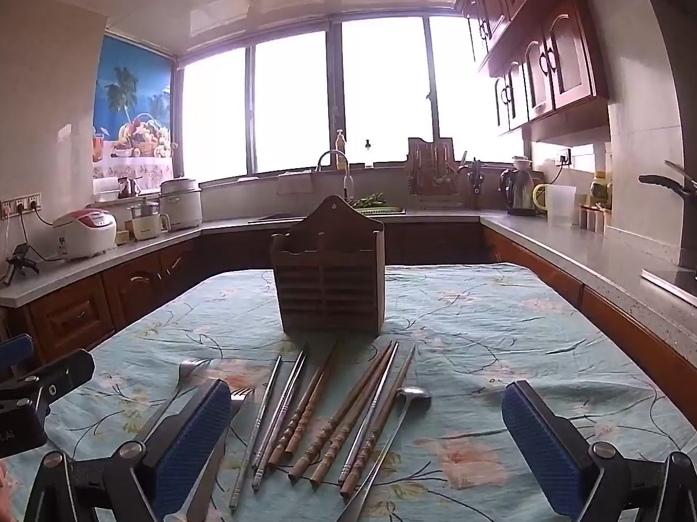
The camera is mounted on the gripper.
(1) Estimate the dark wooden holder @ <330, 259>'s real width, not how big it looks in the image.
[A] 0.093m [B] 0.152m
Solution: [B] 0.152m
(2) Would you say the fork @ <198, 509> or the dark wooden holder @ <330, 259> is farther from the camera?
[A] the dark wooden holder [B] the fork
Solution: [A] the dark wooden holder
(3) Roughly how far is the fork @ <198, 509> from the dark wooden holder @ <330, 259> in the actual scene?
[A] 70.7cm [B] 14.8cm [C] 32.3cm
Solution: [C] 32.3cm
